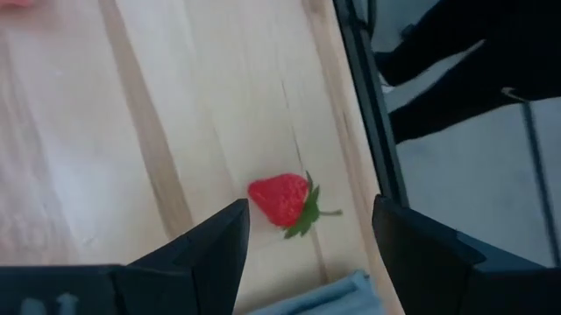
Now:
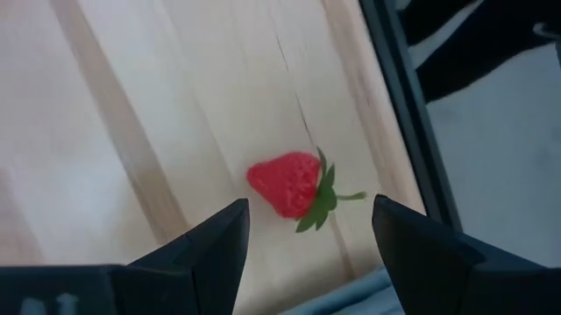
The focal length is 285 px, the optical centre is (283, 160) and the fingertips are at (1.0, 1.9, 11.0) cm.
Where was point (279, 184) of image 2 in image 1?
[274, 198]
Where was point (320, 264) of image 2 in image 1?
[301, 268]
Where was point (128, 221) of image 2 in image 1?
[146, 221]
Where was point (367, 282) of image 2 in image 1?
[338, 285]
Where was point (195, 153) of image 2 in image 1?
[207, 167]
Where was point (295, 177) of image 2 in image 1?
[288, 193]
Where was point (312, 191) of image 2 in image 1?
[300, 205]
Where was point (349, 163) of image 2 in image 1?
[331, 186]
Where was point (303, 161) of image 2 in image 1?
[295, 181]
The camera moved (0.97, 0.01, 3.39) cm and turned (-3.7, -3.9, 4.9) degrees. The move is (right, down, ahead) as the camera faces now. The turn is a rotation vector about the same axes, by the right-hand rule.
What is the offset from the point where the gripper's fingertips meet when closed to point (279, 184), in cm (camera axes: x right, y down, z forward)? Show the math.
Match in image 1: (274, 198)
Lens distortion: small
Without the rotation = (274, 198) rotated by (3.7, 3.9, -4.9) degrees = (296, 179)
Disparity in x = 296 - 279 = 17 px
Pixels from centre = 296 - 283 = 13 px
Depth = (focal length · move right - pixels from centre · move ahead) / disparity = (285 · 0.97 - 13 · 3.39) / 17 = (276.45 - 44.07) / 17 = 232.38 / 17 = 13.7 cm
Right of the camera = (x - centre x) · depth / focal length = (279 - 283) · 13.7 / 285 = -0.2 cm
Down from the camera = (y - centre y) · depth / focal length = (184 - 160) · 13.7 / 285 = 1.2 cm
From the fingertips = (right, down, depth) - fingertips = (-0.2, 1.2, 13.7) - (1.0, 1.9, 11.0) = (-1.2, -0.7, 2.7) cm
Between the fingers? no
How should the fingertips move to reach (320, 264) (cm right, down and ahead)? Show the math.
Match in image 1: (301, 268)
Lens distortion: small
Without the rotation = (301, 268) rotated by (3.7, 3.9, -4.9) degrees = (328, 245)
Disparity in y = 245 - 264 = -19 px
Pixels from centre = 245 - 160 = 85 px
Depth = (focal length · move down - pixels from centre · move ahead) / disparity = (285 · 0.01 - 85 · 3.39) / (-19) = (2.85 - 288.15) / (-19) = -285.3 / (-19) = 15.0 cm
Right of the camera = (x - centre x) · depth / focal length = (320 - 283) · 15.0 / 285 = 1.9 cm
Down from the camera = (y - centre y) · depth / focal length = (264 - 160) · 15.0 / 285 = 5.5 cm
From the fingertips = (right, down, depth) - fingertips = (1.9, 5.5, 15.0) - (1.0, 1.9, 11.0) = (0.9, 3.6, 4.0) cm
Between the fingers? no
